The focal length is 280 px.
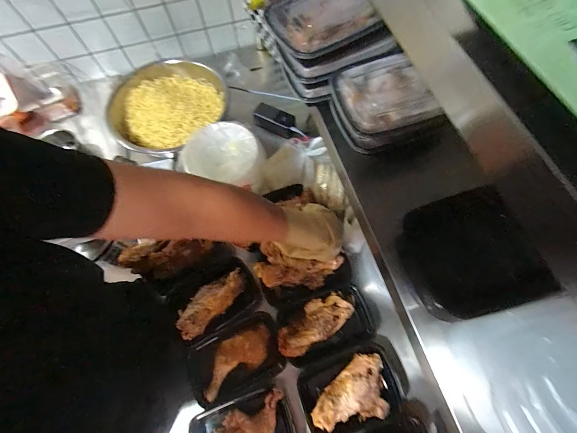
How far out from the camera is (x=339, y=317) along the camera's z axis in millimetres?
631

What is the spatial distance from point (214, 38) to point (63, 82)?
56.8 centimetres

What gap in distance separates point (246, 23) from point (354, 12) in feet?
2.52

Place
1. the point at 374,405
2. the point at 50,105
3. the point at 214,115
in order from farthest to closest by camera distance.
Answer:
the point at 50,105, the point at 214,115, the point at 374,405

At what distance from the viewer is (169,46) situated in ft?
3.36

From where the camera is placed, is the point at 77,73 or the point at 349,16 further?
the point at 77,73

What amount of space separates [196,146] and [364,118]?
522 mm

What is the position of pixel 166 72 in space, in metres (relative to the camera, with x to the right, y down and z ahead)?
(-0.404, -0.478, 0.923)

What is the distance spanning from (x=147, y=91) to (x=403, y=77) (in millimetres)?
812

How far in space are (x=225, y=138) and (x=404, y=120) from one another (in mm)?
501

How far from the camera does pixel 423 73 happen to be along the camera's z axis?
45.4cm

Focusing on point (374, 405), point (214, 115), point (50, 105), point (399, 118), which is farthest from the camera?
point (50, 105)

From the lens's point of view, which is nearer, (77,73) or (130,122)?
(130,122)

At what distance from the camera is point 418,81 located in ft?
1.43

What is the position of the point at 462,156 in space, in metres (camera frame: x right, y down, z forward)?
(0.315, -0.109, 0.501)

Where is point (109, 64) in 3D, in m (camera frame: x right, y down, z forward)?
(-0.644, -0.548, 0.999)

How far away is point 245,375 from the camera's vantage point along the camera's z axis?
613mm

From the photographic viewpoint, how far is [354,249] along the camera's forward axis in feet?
2.38

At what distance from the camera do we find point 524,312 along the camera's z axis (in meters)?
0.31

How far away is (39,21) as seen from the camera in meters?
0.83

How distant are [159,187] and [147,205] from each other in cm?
2.9

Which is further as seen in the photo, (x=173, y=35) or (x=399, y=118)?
(x=173, y=35)

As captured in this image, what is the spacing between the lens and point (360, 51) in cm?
47.5
